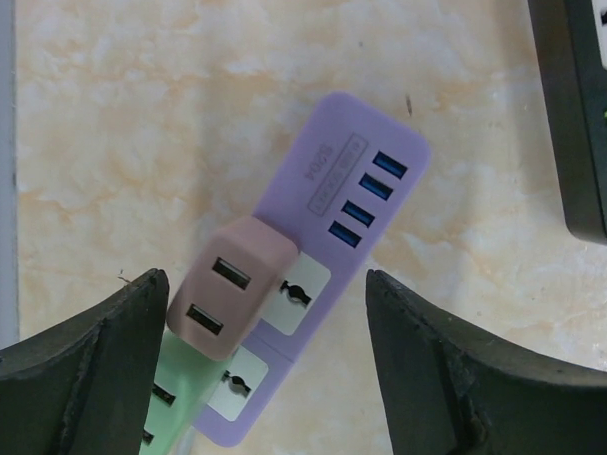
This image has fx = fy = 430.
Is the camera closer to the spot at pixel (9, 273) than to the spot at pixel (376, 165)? no
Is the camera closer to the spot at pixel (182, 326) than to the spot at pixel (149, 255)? yes
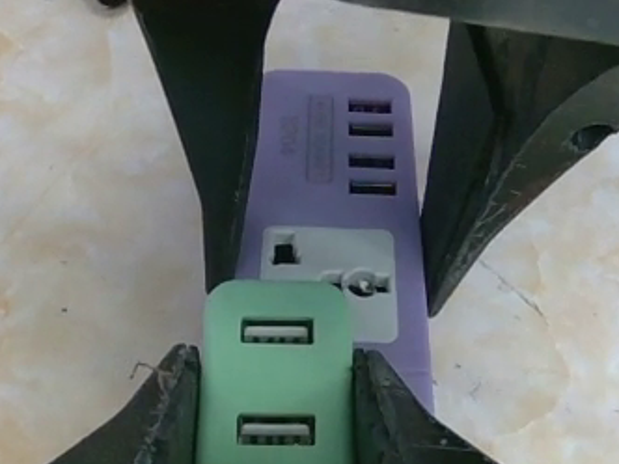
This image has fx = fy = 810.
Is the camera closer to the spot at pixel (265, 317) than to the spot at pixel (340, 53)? yes
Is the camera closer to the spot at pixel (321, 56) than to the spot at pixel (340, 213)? no
